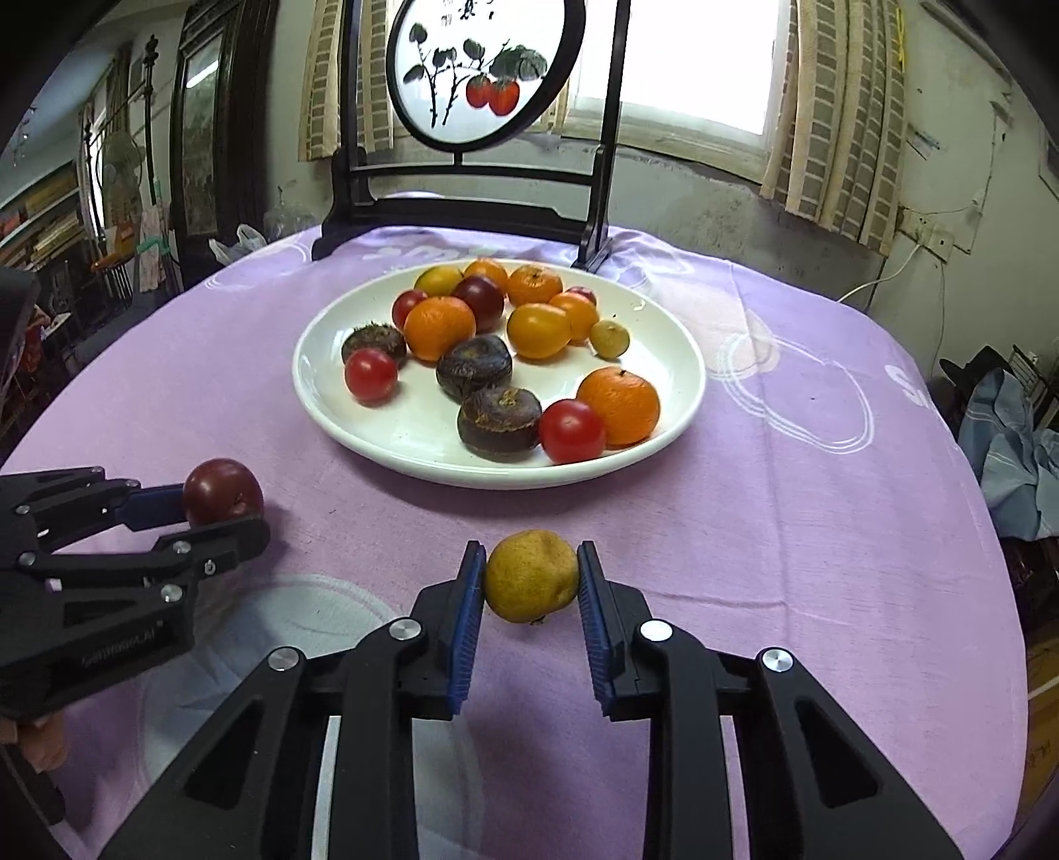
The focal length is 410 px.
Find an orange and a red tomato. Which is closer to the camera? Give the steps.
Orange: at (439, 323), depth ≈ 23.3 cm
Red tomato: at (571, 428), depth ≈ 17.4 cm
Compare the depths: 17.4 < 23.3
Answer: red tomato
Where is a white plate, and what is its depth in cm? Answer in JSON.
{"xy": [410, 434], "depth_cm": 20.5}
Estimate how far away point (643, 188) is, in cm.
83.0
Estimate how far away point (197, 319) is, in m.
0.299
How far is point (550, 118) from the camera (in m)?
0.754
